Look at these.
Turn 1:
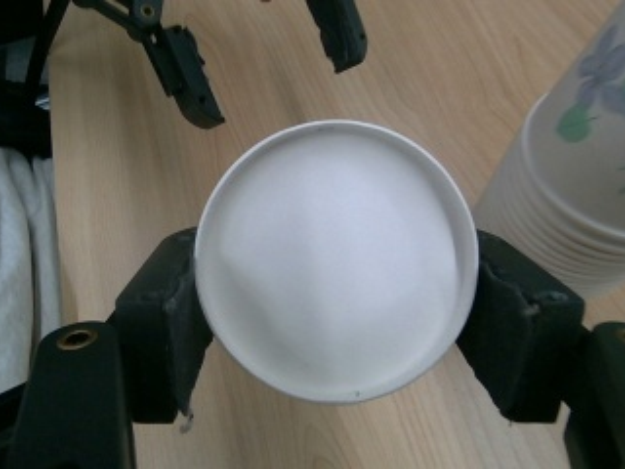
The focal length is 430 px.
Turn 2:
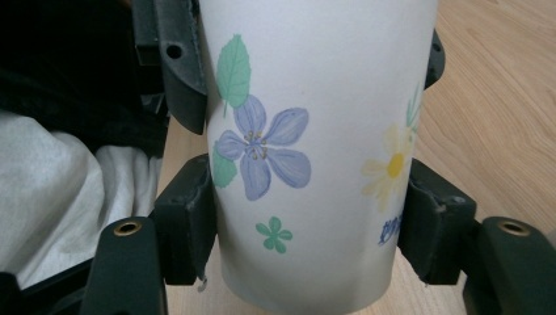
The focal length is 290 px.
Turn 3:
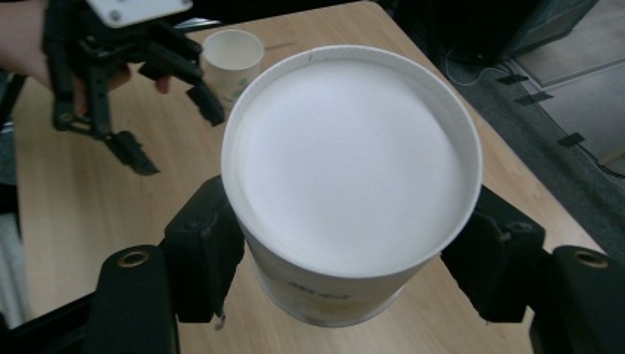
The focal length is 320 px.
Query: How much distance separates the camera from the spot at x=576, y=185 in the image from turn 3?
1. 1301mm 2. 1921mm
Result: 1
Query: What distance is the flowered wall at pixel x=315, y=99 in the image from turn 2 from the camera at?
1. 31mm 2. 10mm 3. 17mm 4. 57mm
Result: 4
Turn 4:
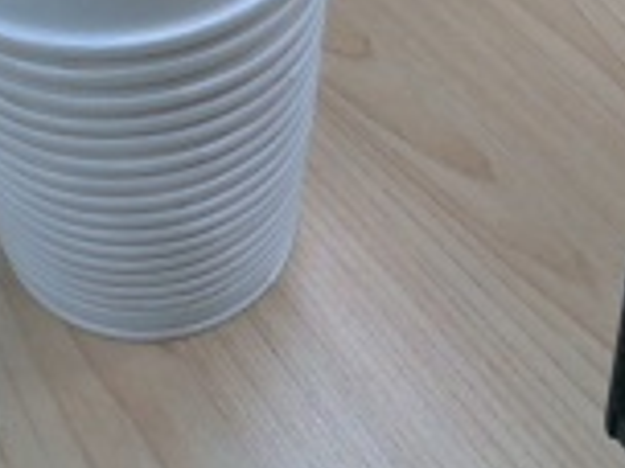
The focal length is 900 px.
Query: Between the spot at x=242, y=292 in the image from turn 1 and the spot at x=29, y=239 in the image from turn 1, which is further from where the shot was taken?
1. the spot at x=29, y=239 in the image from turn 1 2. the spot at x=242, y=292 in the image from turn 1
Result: 1
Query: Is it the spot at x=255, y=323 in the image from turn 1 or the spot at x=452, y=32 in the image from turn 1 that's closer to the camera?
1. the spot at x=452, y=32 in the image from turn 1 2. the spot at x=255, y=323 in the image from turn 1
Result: 2
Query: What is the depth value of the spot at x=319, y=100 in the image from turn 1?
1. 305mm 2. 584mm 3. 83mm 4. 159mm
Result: 1
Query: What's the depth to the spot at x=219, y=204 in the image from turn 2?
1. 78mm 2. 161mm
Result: 1
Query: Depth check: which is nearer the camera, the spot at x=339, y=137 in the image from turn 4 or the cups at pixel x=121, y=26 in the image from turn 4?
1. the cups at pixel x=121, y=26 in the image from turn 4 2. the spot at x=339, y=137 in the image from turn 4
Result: 1
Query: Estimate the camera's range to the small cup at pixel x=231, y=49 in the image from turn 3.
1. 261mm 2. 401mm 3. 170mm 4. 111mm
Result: 2
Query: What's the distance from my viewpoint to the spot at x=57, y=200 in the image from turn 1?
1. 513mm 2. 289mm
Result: 2
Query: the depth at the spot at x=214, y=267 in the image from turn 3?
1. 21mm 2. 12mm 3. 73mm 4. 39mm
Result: 3
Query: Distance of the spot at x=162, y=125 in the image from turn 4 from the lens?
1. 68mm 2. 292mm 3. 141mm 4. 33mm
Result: 3
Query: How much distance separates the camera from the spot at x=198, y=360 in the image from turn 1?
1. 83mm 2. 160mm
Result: 1
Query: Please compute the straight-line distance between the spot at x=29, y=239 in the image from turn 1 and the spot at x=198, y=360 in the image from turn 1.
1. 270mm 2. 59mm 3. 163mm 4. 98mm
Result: 1
